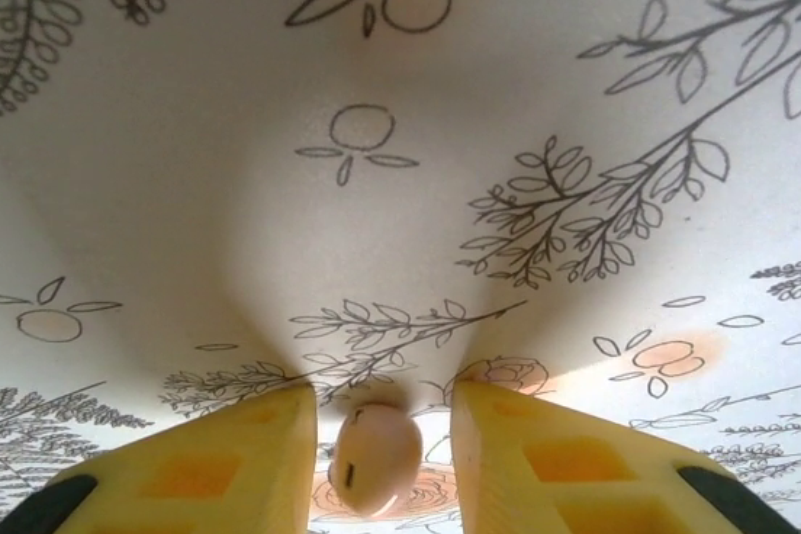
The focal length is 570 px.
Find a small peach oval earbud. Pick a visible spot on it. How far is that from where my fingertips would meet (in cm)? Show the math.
Where the fingertips would meet: at (382, 407), depth ≈ 9.3 cm
Small peach oval earbud: at (379, 444), depth ≈ 8.6 cm
Forward = object depth − fingertip depth = 8.6 − 9.3 = -0.7 cm
Right of the fingertips ≈ -0.1 cm
Down from the fingertips ≈ 0.3 cm
Total distance = √(forward² + right² + down²) = √((-0.7)² + (-0.1)² + 0.3²) = 0.8 cm
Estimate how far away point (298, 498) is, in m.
0.08
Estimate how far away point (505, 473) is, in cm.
6.2
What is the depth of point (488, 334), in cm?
7.9
